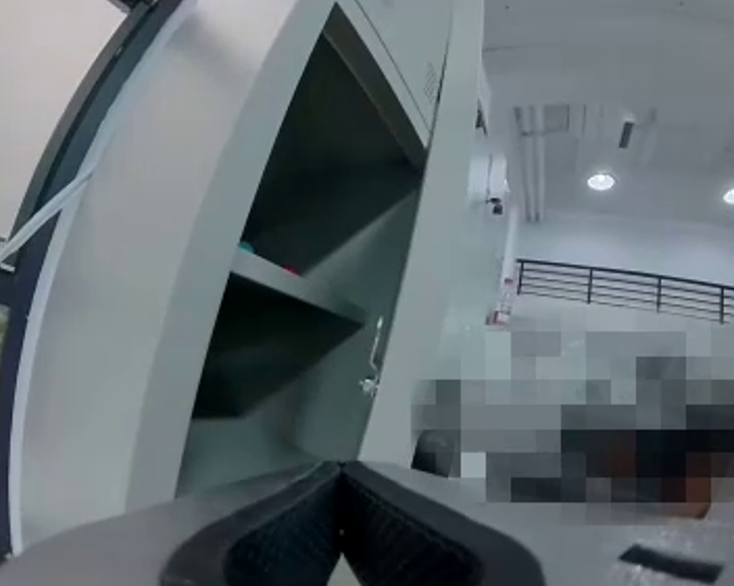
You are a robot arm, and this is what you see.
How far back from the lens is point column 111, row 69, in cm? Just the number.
53

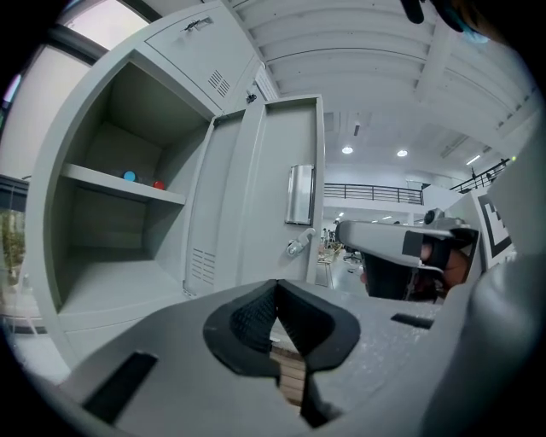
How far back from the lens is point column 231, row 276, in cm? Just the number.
18

